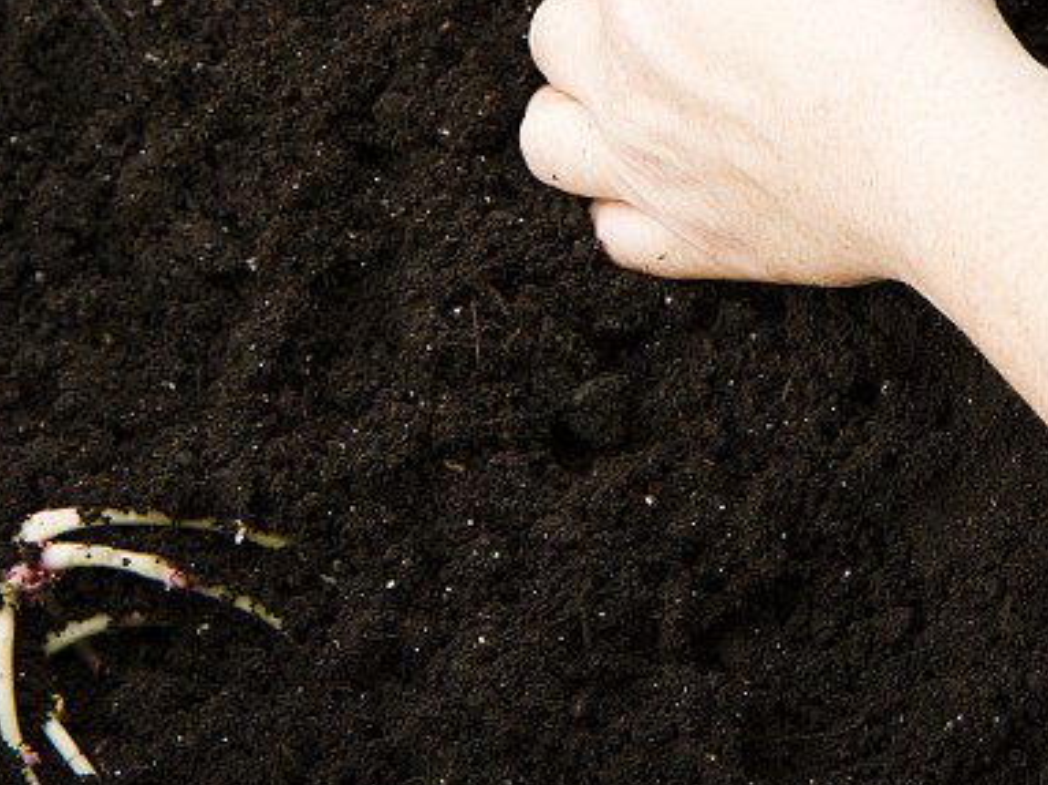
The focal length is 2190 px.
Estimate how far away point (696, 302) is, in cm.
53.5
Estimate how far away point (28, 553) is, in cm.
50.8
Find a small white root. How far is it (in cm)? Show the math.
Pixel: (135, 518)
Opposite edges: (25, 521), (291, 542)
Span in the image = sqrt((291 - 25)^2 + (542 - 521)^2) = 267 px
Actual span: about 6.1 cm
Distance = focal length * actual span / span in the image = 2190 * 6.1 / 267 = 50.0 cm
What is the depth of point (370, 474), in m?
0.51
